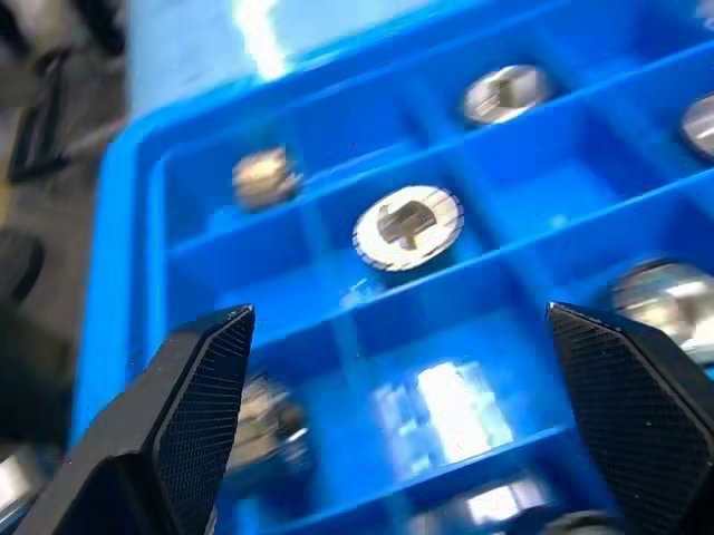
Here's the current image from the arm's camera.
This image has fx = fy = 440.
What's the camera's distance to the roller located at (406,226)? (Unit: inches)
Its depth is about 6 inches.
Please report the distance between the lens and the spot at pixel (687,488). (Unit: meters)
Maybe 0.06 meters.
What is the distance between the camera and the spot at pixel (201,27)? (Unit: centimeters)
Roughly 31 centimeters.
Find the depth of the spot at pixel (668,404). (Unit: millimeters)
It's 65 millimeters away.
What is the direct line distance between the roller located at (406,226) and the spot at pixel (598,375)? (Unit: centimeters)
It's about 8 centimeters.
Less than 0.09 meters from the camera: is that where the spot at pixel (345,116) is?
No.
